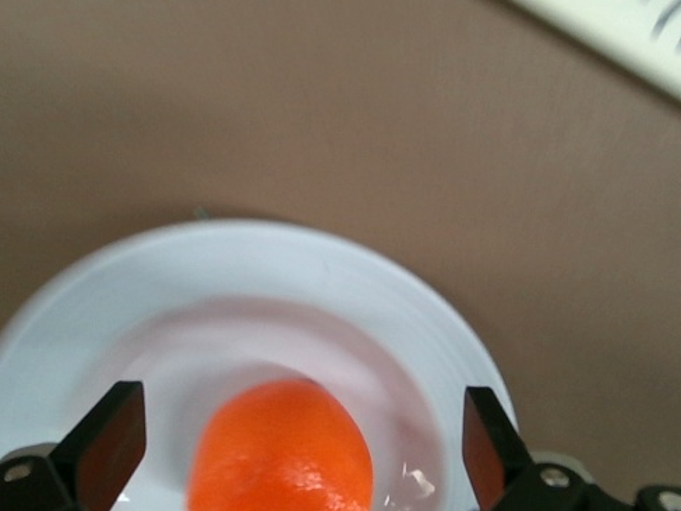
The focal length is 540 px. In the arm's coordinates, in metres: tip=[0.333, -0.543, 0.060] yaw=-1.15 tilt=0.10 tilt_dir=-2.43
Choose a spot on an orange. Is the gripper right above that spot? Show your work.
Orange: pixel (283, 462)
Spot straight below the gripper: (309, 340)
Gap right in the picture ≈ -0.008 m
Gap up in the picture ≈ -0.025 m
Picture right, in the arm's axes = (cos(yaw), sin(yaw)) = (cos(-1.15), sin(-1.15)) = (0.408, -0.913)
Picture up, in the arm's axes = (-sin(yaw), cos(yaw)) = (0.913, 0.408)
Move = gap right × picture right + gap up × picture up = -0.008 × (0.408, -0.913) + (-0.025) × (0.913, 0.408) = (-0.026, -0.003) m
Goal = tip + move = (0.333, -0.543) + (-0.026, -0.003) = (0.307, -0.546) m
Distance to move = √((-0.026)² + (-0.003)²) = 0.026 m
Lined up (within 0.02 m)? 0.026 ≥ 0.02, so no
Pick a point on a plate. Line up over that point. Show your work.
Plate: pixel (203, 310)
Spot straight below the gripper: (309, 340)
Gap right in the picture ≈ -0.043 m
Gap up in the picture ≈ 0.012 m
Picture right, in the arm's axes = (cos(yaw), sin(yaw)) = (cos(-1.15), sin(-1.15)) = (0.408, -0.913)
Picture up, in the arm's axes = (-sin(yaw), cos(yaw)) = (0.913, 0.408)
Move = gap right × picture right + gap up × picture up = -0.043 × (0.408, -0.913) + 0.012 × (0.913, 0.408) = (-0.007, 0.044) m
Goal = tip + move = (0.333, -0.543) + (-0.007, 0.044) = (0.326, -0.499) m
Distance to move = √((-0.007)² + 0.044²) = 0.045 m
Lined up already (within 0.02 m)? 0.045 ≥ 0.02, so no
